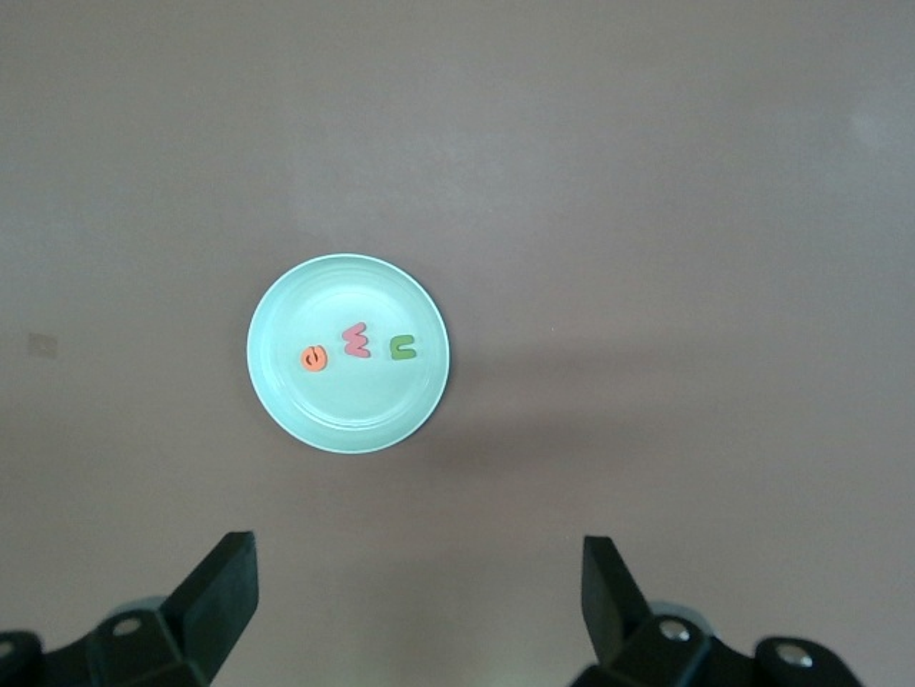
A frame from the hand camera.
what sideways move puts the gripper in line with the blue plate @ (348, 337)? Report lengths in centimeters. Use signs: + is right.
-9.9
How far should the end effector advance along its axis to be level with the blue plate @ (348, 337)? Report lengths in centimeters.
39.9
